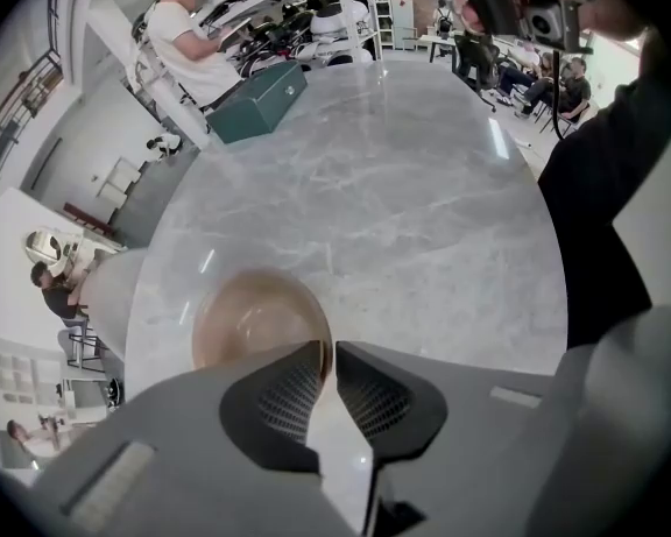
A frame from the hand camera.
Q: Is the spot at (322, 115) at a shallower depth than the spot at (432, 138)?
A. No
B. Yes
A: A. No
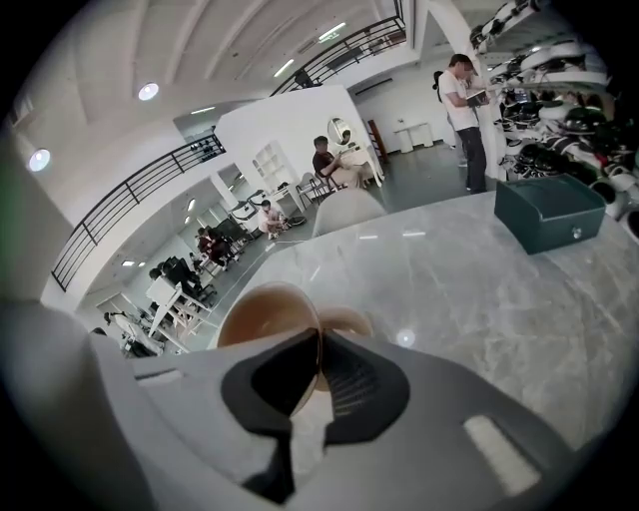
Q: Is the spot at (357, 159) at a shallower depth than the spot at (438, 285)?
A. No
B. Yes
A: A. No
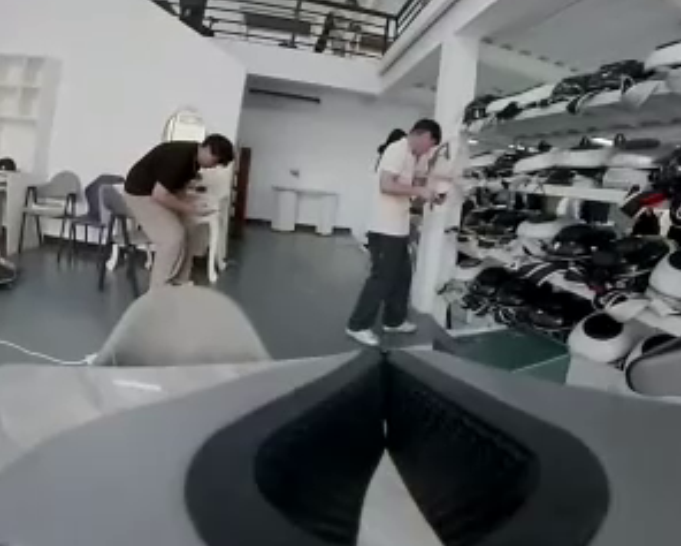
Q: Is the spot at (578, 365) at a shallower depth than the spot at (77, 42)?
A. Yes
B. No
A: A. Yes
